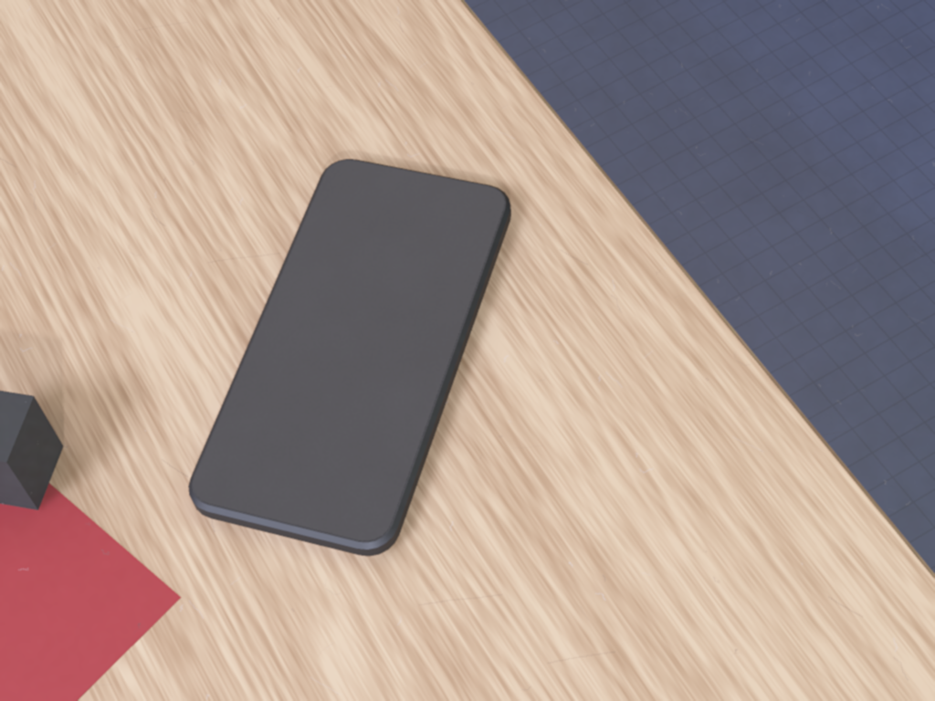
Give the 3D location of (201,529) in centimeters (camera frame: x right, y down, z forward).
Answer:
(-8.4, 5.7, 52.2)

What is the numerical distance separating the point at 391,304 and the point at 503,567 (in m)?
0.100

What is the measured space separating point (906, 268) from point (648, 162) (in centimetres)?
26.2

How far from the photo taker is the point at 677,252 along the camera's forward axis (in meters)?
1.532

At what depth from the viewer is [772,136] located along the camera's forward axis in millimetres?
1595

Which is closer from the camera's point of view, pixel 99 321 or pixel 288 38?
pixel 99 321

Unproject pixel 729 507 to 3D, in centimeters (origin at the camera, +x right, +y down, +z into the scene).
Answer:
(8.1, 4.9, 51.2)

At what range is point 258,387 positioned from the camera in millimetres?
539

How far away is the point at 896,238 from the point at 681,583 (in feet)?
3.564

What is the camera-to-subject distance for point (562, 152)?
59.1cm

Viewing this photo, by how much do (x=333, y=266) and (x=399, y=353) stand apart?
0.043m

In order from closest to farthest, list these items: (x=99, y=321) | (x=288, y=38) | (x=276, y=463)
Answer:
1. (x=276, y=463)
2. (x=99, y=321)
3. (x=288, y=38)

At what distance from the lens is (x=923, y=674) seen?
1.571ft

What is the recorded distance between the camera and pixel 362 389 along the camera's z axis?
1.757 ft

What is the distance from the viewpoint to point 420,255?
1.844 feet

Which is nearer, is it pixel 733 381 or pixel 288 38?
pixel 733 381

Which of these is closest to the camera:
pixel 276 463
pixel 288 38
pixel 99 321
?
pixel 276 463

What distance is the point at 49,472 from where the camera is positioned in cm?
53.4

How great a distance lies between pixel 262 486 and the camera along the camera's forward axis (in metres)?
0.519

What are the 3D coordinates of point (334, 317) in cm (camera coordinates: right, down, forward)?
(-4.4, -1.1, 55.1)

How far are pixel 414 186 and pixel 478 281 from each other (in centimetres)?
4.7

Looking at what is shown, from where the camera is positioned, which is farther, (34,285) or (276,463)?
(34,285)

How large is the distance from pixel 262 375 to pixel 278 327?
0.019 metres
